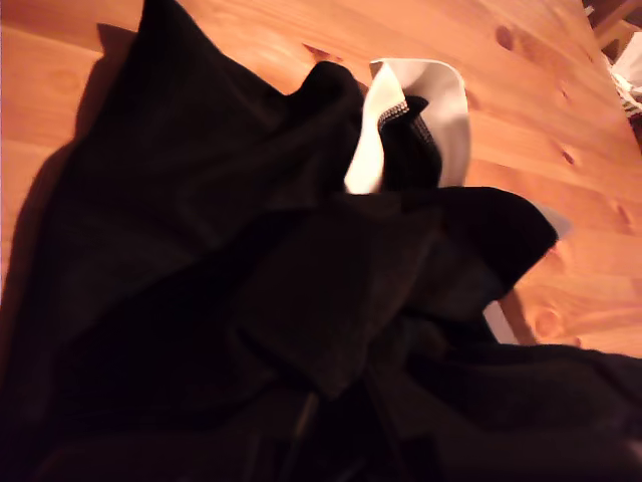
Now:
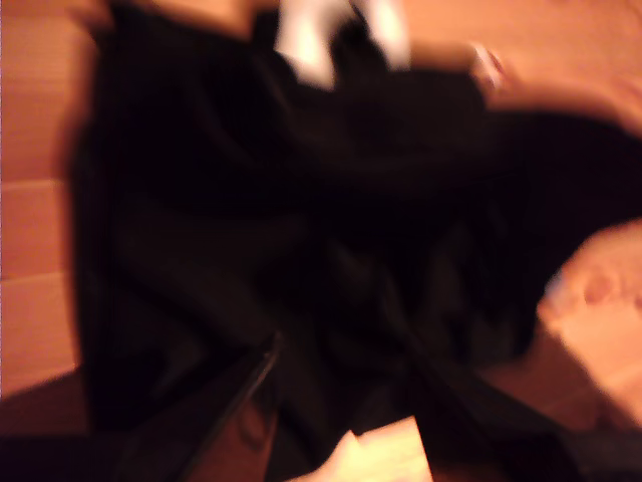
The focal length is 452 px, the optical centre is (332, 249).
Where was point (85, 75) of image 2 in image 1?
out of view
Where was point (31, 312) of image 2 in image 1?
out of view
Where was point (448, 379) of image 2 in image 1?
on the gripper
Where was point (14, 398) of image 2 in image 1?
out of view
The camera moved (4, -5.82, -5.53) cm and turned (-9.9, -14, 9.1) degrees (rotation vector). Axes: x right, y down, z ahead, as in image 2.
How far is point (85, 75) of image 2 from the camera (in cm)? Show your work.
In image 1: out of view, so can't triangulate
Depth ≈ 24.9 cm
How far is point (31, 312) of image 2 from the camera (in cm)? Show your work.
In image 1: out of view, so can't triangulate
Depth ≈ 21.2 cm
